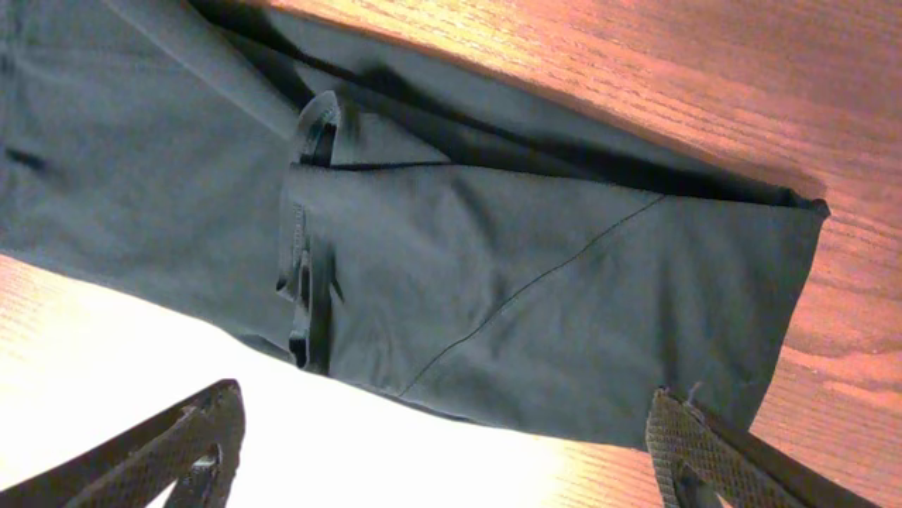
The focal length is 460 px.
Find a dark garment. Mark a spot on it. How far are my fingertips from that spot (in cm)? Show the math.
Where the fingertips would meet: pixel (445, 420), depth: about 9.5 cm
Dark garment: pixel (493, 261), depth: about 23.1 cm
Ahead = object depth - fingertip depth = 23.1 - 9.5 = 13.6 cm
Right of the fingertips: about 2.4 cm
Down from the fingertips: about -3.0 cm
Distance = sqrt(ahead^2 + right^2 + down^2) = sqrt(13.6^2 + 2.4^2 + (-3.0)^2) = 14.1 cm
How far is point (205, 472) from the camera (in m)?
0.080
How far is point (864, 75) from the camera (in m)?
0.218
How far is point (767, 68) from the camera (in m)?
0.222
